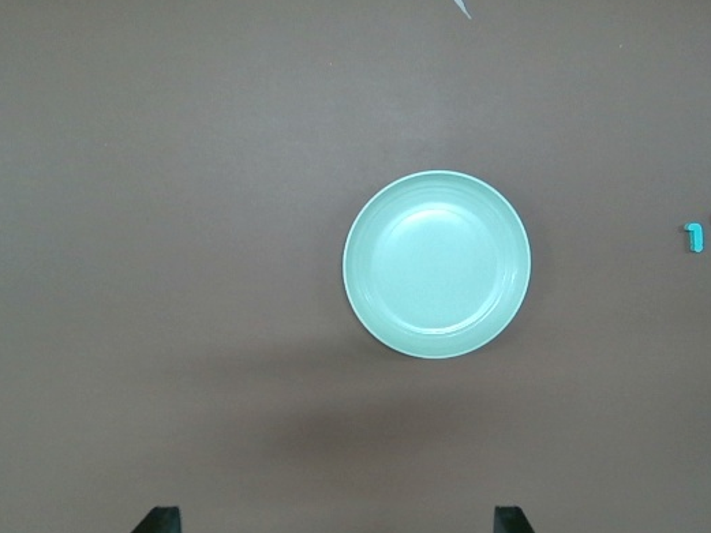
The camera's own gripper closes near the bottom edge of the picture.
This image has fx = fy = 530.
1. Side offset from my fingertips to the green plate located at (437,250) in centimeters? Reply in plain English.
For the green plate located at (437,250): 7.9 cm right.
2. How far ahead along the tool axis is the green plate located at (437,250) from the TCP in centimeters? Reply in plain English.
41.7 cm ahead.
3. Find how much the green plate located at (437,250) is above or below the end effector axis, per the wrist camera. (in centimeters) Reply in plain English.
9.9 cm up in the wrist view.
